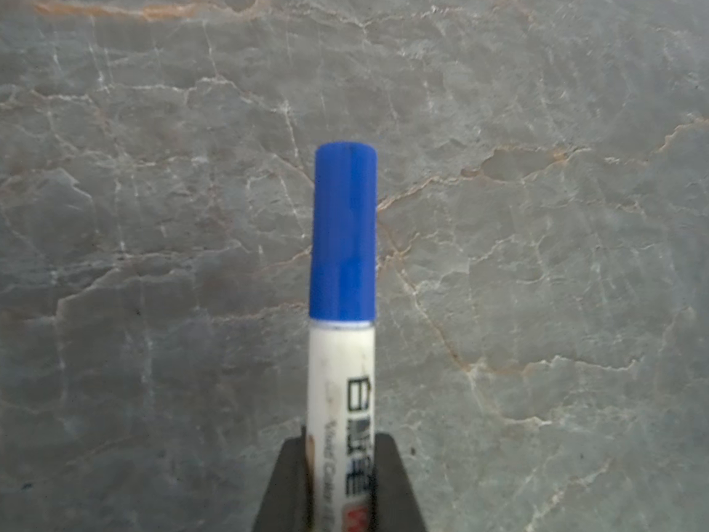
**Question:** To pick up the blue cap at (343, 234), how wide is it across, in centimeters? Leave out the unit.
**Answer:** 1.3

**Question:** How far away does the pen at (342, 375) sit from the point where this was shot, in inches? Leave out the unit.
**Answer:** 3.2

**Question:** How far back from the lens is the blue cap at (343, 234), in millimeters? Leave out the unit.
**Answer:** 83

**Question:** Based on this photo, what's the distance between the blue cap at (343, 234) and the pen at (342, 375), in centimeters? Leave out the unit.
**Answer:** 2.5

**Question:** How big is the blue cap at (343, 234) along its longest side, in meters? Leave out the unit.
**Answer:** 0.034

